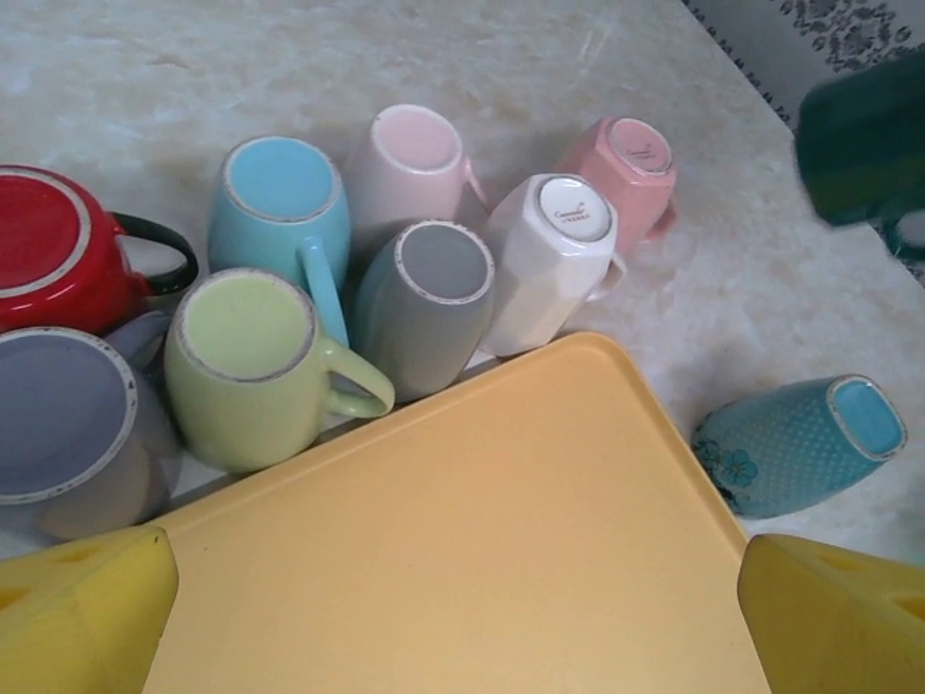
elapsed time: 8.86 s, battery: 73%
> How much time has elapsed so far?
The elapsed time is 8.86 s.
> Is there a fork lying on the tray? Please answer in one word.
No
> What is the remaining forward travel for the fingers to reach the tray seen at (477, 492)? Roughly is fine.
approx. 201 millimeters
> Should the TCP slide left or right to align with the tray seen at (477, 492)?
right
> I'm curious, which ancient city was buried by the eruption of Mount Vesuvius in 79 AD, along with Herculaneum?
Pompeii was buried by that eruption.
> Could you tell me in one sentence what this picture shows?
Several colourful mugs and cups stand upside down on a marbled surface around a yellow-orange tray, with yellow gripper fingers at the bottom corners.
